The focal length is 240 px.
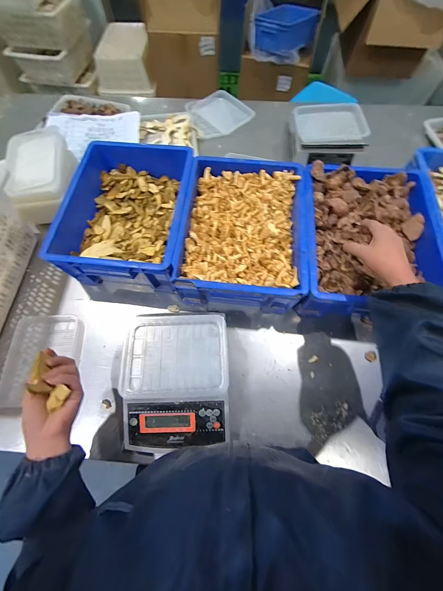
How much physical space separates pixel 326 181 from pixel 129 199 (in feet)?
1.586

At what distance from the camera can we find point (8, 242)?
52.5cm

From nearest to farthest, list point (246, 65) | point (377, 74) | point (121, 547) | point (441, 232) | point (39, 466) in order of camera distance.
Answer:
point (121, 547) < point (39, 466) < point (441, 232) < point (246, 65) < point (377, 74)

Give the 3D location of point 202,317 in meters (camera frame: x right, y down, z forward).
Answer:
(-0.037, 0.043, 0.477)

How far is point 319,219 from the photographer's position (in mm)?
521

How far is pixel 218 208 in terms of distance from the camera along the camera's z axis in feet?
1.824

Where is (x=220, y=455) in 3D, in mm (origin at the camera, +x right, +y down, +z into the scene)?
(-1, 188, 292)

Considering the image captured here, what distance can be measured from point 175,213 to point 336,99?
3.849 ft

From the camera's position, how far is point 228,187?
1.910 feet

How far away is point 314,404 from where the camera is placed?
500 millimetres

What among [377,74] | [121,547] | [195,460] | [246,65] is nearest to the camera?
[121,547]

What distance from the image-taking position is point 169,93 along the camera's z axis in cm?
149.8

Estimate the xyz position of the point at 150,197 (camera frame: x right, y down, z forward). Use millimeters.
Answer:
(-186, -256, 614)

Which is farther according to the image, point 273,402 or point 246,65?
point 246,65

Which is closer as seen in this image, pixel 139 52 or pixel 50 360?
pixel 50 360

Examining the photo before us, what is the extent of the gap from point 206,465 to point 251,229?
433mm

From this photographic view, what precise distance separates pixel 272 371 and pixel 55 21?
2079 mm

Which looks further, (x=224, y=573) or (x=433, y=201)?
(x=433, y=201)

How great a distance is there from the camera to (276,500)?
219 mm

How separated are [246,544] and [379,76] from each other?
2500mm

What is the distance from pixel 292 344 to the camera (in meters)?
0.542

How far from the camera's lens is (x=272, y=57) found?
4.493ft

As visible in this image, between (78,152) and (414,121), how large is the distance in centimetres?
108.8
